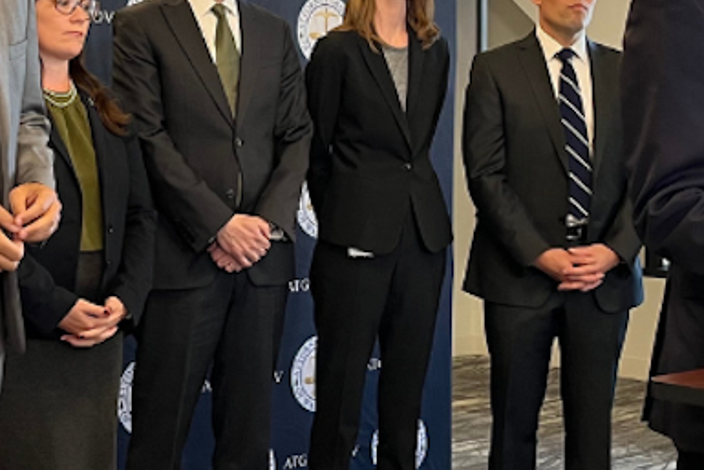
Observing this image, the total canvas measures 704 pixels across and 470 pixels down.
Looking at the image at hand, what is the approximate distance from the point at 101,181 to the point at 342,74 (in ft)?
2.56

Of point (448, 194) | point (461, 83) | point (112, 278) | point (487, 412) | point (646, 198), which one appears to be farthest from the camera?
point (461, 83)

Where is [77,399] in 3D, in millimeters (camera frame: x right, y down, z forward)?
(-630, 381, 3616)

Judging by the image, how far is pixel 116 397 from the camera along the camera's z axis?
3.70 m

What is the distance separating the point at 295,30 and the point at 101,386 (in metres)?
1.81

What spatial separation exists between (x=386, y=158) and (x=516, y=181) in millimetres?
380

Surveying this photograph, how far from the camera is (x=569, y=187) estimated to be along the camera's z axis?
418 cm

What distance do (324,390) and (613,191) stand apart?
975mm

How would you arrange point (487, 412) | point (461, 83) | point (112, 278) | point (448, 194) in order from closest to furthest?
point (112, 278) → point (448, 194) → point (487, 412) → point (461, 83)

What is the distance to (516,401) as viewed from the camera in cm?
419

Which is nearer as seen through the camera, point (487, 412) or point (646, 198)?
point (646, 198)

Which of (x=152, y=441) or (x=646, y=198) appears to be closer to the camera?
(x=646, y=198)

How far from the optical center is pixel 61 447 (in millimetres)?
3567

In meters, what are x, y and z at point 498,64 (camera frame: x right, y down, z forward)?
(0.41, -0.48, 4.25)

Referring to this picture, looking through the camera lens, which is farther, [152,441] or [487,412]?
[487,412]

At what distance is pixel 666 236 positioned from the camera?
6.21ft

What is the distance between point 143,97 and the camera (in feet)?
12.8

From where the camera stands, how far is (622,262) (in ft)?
13.7

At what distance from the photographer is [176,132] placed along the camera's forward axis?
396 centimetres

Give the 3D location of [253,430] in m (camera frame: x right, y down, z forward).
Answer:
(-0.25, 0.50, 3.97)

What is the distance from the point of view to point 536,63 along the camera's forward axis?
14.0ft

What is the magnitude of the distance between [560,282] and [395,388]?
1.79ft

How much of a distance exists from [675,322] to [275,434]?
3.12m
